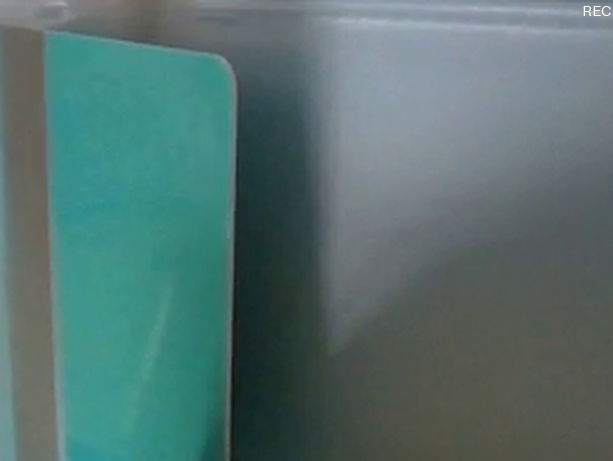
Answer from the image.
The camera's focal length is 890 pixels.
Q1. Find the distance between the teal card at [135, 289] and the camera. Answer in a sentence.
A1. The z-distance from the camera to the teal card at [135, 289] is 102mm.

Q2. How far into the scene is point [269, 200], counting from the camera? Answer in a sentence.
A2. The z-distance from the camera to point [269, 200] is 101mm.

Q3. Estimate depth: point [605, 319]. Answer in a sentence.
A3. Point [605, 319] has a depth from the camera of 84mm.

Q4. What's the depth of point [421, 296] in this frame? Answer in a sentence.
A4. From where the picture was taken, point [421, 296] is about 93mm away.

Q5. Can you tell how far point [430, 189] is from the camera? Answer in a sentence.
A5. The estimated depth of point [430, 189] from the camera is 90mm.

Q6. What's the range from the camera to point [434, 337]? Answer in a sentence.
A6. Relative to the camera, point [434, 337] sits at a depth of 93mm.

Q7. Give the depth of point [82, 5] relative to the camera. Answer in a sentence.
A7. The range from the camera to point [82, 5] is 114mm.

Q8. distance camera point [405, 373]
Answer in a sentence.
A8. From the viewpoint of this photo, point [405, 373] is 96mm away.

